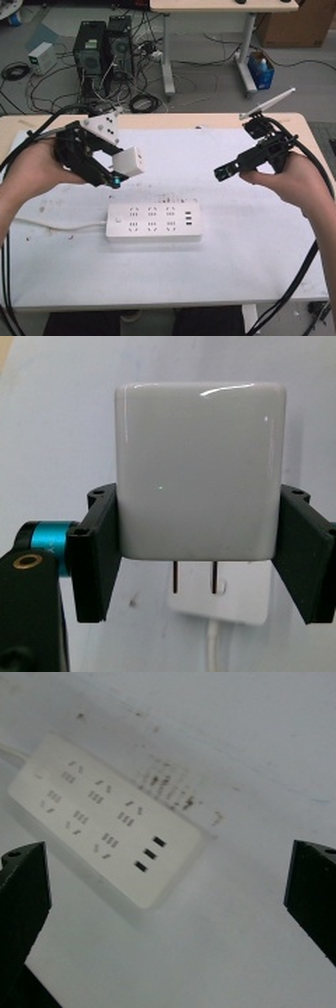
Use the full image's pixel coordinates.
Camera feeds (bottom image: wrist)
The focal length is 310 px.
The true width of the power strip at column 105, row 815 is 86mm.
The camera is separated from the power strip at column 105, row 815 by 299mm.
